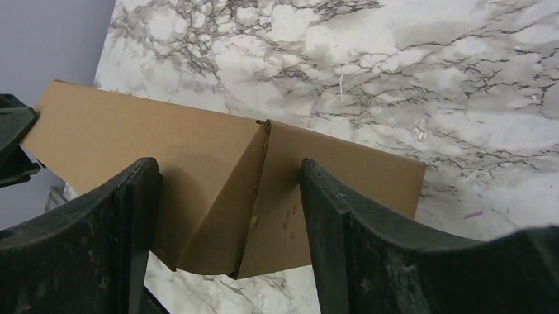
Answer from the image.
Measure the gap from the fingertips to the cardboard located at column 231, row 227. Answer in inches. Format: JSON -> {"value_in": 1.2}
